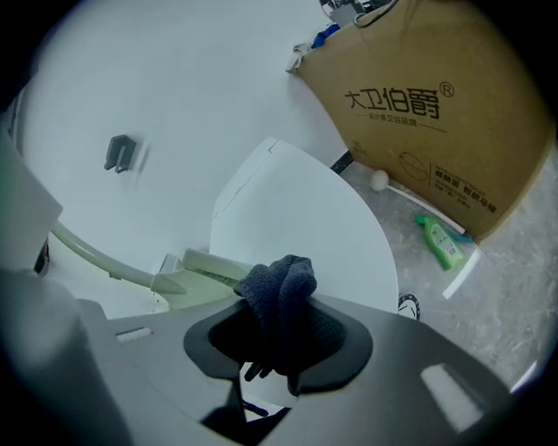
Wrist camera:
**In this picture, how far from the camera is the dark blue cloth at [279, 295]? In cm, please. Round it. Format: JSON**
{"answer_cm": 9}

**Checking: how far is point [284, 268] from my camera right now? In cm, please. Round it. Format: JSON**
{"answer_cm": 10}

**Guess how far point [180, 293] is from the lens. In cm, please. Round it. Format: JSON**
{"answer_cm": 12}

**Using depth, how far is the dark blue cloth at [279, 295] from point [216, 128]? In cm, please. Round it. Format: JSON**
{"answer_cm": 71}

